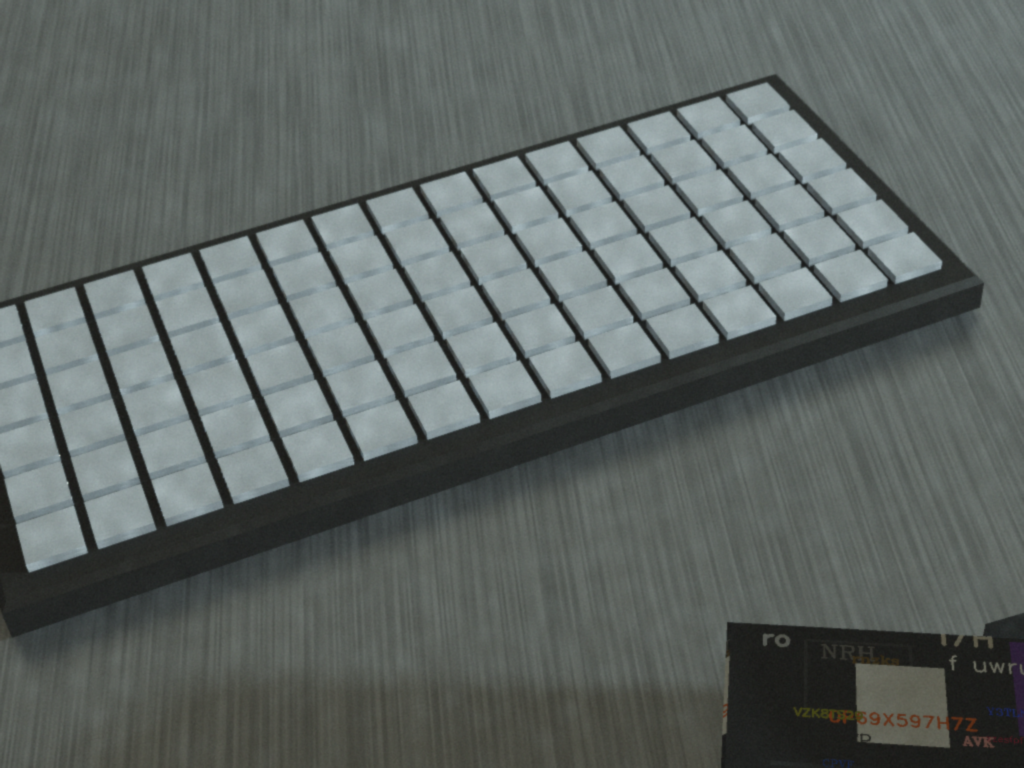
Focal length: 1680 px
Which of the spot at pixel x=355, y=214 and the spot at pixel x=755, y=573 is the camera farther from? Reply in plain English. The spot at pixel x=355, y=214 is farther.
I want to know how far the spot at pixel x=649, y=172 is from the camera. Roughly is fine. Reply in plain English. It's about 22 inches away.
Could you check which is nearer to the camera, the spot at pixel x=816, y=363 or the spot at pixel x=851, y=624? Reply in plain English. The nearer one is the spot at pixel x=851, y=624.
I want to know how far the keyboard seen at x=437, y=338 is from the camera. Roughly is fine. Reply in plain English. The camera is 20 inches from the keyboard seen at x=437, y=338.
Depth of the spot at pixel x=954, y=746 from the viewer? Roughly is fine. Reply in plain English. Maybe 13 inches.
